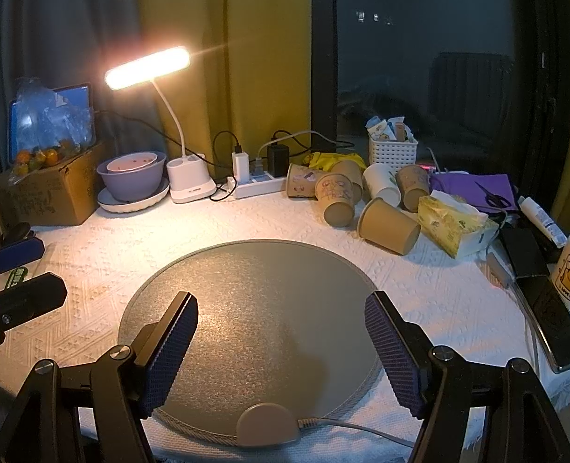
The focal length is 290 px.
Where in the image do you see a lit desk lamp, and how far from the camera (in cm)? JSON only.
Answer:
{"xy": [147, 67], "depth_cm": 38.6}

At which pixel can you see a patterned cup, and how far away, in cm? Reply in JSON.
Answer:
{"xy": [336, 197], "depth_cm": 46.7}

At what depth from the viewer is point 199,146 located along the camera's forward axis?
61.5cm

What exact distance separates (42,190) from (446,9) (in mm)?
1158

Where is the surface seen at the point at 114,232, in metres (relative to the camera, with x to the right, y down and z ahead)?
(-0.324, 0.006, 0.477)

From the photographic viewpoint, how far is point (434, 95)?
707 mm

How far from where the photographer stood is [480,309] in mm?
292

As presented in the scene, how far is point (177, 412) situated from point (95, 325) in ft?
0.550

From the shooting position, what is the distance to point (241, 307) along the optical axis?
12.97 inches

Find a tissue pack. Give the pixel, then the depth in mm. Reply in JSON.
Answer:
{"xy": [453, 221], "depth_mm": 381}

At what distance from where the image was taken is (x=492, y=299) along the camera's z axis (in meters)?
0.301

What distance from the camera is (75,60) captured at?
47.5 cm

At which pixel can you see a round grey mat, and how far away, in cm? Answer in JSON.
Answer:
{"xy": [253, 323], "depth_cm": 30.7}

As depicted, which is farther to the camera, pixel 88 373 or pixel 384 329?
pixel 384 329

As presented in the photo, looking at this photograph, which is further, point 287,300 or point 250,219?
point 250,219

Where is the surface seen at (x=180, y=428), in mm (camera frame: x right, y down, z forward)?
(-89, 173, 195)

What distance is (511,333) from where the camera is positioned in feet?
0.815

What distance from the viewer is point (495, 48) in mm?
655

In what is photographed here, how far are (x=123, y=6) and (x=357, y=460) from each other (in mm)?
803

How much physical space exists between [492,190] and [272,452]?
2.024ft

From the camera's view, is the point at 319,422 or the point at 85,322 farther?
the point at 85,322
